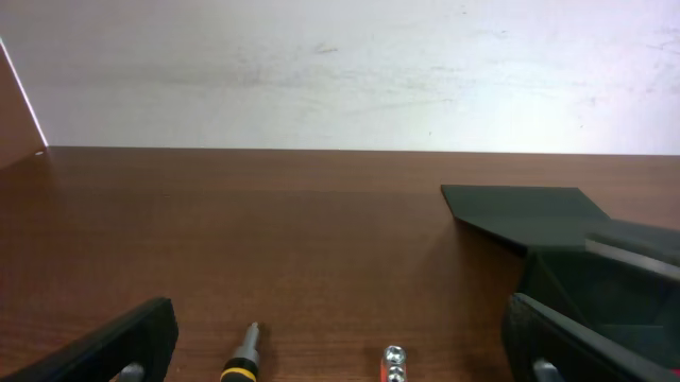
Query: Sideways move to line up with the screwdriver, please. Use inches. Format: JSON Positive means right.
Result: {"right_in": -3}
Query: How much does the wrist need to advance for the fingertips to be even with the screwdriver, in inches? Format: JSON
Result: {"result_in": 4}
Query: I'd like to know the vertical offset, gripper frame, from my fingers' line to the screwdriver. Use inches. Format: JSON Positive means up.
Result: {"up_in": -6}
